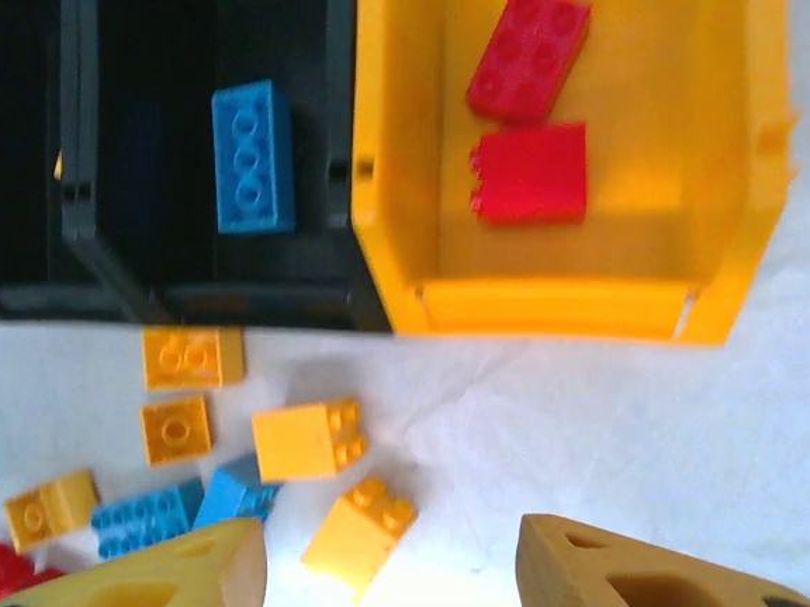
Fill the blank with right or left so the sentence is correct for the camera view: 'The gripper is not to the ___ of the red four-stud plastic brick at (537, 35).'
Right.
After a left-right flip of the image, is the blue brick at (135, 523) to the right or left of the red four-stud plastic brick at (537, 35)?
Right.
